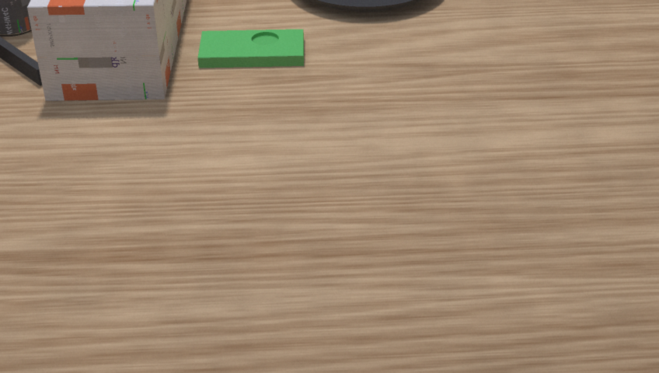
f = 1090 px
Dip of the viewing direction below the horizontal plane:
36 degrees
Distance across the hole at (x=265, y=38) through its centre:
30mm
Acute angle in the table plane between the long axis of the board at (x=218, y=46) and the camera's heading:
89 degrees
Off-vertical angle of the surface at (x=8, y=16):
0 degrees
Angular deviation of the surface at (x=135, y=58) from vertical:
0 degrees
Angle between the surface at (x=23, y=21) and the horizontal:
90 degrees
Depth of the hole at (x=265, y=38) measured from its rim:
4mm
